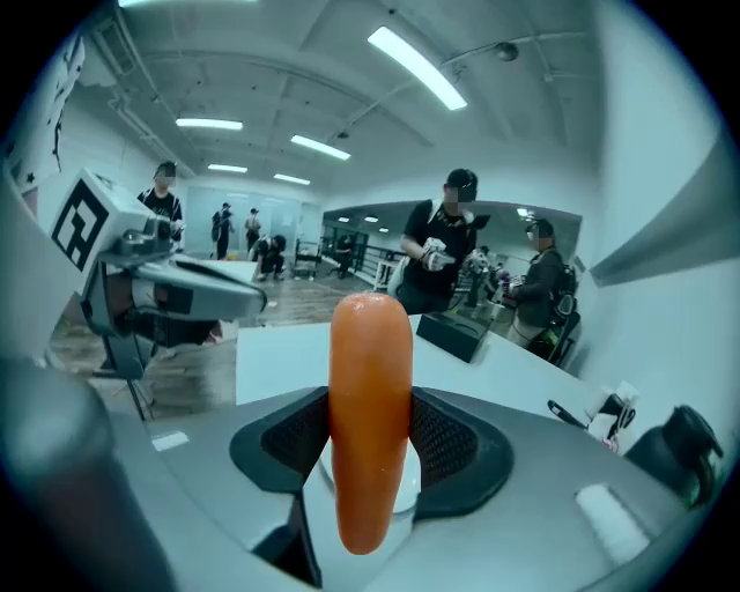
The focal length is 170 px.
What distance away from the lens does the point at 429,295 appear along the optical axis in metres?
1.075

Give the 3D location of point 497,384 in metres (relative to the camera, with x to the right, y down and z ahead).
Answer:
(0.340, 0.235, 0.377)

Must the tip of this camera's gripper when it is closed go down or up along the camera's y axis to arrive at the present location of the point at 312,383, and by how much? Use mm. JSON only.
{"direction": "down", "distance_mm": 109}

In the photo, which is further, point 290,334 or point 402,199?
point 402,199

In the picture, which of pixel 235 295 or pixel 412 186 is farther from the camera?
pixel 412 186

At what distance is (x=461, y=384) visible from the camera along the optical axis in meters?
0.369

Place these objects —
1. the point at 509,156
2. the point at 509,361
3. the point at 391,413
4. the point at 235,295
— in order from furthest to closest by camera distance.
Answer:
1. the point at 509,156
2. the point at 509,361
3. the point at 235,295
4. the point at 391,413

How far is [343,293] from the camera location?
3.320 metres

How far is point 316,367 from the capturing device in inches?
13.48

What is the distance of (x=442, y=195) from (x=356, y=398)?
3477 millimetres

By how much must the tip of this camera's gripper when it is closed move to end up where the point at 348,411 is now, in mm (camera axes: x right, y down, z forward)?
(-5, 8, -24)

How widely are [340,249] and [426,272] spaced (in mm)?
3788

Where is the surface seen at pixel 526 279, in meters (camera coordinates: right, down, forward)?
(1.170, -0.132, 1.049)

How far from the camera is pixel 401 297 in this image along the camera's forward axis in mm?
1160

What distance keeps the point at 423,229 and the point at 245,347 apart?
0.993 metres

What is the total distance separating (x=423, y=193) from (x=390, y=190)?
979mm

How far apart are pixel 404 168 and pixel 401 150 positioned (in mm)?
482

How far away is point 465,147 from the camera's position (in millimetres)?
2218

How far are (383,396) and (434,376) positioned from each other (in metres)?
0.368

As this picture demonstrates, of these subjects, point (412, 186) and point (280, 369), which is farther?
point (412, 186)

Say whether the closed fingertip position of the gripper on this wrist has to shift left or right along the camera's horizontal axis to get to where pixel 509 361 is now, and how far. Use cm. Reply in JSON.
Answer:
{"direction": "right", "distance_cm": 50.2}

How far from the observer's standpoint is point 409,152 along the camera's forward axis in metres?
3.081

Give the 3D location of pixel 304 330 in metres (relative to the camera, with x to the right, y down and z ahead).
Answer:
(-0.183, 0.093, 0.464)

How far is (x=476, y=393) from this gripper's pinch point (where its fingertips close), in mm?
388

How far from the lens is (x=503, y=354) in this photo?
1.800 ft

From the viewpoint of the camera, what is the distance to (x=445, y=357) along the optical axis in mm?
475

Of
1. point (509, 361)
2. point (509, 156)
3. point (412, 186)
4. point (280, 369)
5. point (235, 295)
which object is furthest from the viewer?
point (412, 186)
